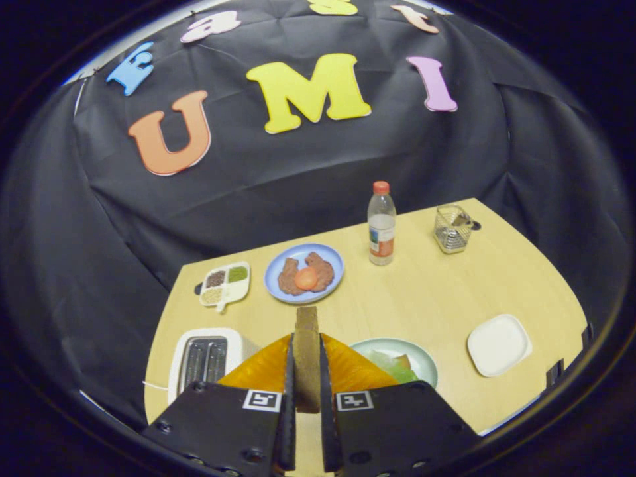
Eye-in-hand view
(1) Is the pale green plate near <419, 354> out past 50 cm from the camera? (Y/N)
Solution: N
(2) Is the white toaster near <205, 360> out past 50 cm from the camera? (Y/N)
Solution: N
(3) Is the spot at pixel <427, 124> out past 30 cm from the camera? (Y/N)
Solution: Y
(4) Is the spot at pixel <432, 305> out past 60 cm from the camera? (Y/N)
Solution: N
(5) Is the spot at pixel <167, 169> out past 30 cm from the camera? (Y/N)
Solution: Y
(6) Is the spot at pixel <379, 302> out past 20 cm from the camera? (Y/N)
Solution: Y
